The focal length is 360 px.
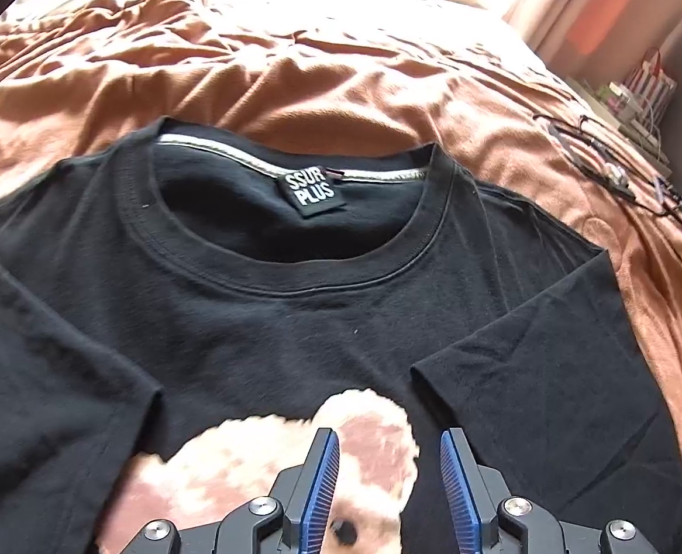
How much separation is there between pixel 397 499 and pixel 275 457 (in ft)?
0.160

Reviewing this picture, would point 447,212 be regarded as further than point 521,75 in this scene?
No

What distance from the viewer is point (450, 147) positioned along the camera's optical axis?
244 millimetres

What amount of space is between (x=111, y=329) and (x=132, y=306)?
14 mm

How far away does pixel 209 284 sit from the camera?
0.154m

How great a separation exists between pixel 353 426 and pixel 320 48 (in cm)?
36.3

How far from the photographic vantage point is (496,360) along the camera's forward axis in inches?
6.37

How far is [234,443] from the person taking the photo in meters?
0.118

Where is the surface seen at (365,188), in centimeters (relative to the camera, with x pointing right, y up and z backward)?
(1.3, 5.2, -20.5)

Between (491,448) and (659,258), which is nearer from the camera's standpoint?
(491,448)

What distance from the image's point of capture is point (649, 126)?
0.898 meters

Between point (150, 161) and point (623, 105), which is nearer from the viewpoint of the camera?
point (150, 161)

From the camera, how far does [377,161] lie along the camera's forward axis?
223mm

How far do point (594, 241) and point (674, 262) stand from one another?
13.4cm

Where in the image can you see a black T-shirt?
(279, 319)

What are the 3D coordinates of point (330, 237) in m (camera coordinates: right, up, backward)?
(-0.006, 0.020, -0.181)

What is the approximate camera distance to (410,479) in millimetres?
121

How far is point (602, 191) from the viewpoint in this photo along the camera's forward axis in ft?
0.908
